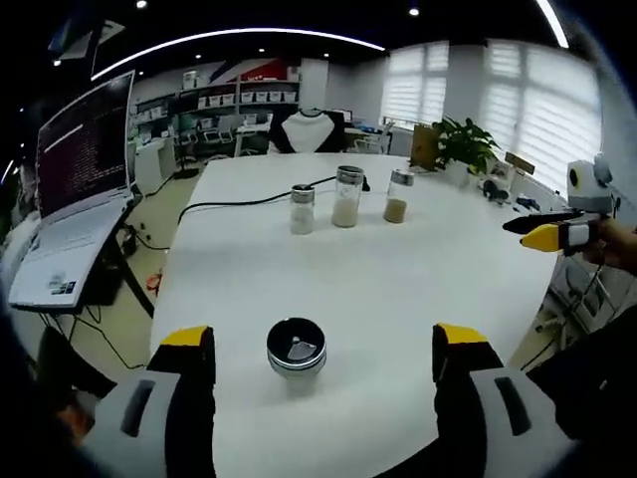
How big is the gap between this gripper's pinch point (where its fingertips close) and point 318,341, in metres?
0.03

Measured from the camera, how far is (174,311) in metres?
0.23

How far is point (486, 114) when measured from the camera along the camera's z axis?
1.66m

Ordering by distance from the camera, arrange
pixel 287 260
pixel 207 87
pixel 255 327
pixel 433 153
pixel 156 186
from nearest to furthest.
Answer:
pixel 255 327
pixel 287 260
pixel 433 153
pixel 156 186
pixel 207 87

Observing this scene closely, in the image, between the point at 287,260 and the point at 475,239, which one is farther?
the point at 475,239

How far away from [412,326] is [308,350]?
0.594ft

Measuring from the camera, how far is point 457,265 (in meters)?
0.36

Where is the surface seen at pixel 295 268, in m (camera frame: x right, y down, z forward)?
(-0.049, 0.050, 0.332)

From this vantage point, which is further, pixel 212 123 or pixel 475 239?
pixel 212 123

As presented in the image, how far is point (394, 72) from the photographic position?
115.66 inches

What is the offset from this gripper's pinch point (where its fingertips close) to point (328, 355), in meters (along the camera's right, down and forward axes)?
(0.006, 0.084, 0.089)

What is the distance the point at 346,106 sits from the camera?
439.9 cm

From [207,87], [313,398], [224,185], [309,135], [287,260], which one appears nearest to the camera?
[313,398]

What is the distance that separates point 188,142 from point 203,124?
2.209 ft

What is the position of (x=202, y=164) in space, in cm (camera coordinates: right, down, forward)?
(-243.3, -143.0, 345.5)

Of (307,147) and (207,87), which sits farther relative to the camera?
(207,87)

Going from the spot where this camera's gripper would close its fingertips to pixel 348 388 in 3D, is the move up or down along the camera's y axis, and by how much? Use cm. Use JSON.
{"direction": "down", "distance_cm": 10.9}

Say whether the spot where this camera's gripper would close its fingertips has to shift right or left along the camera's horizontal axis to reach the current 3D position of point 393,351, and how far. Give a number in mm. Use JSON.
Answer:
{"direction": "right", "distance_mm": 85}

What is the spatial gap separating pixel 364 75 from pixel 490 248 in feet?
16.65

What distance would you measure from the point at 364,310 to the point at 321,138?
1130 millimetres

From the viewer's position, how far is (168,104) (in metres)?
2.15

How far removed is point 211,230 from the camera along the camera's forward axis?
40.1cm

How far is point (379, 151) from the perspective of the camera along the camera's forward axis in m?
2.64

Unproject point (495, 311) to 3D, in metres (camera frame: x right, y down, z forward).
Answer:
(0.298, 0.130, 0.260)

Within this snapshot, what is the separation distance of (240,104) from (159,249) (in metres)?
3.88

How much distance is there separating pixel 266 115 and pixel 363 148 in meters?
2.84

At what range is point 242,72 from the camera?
132.54 inches
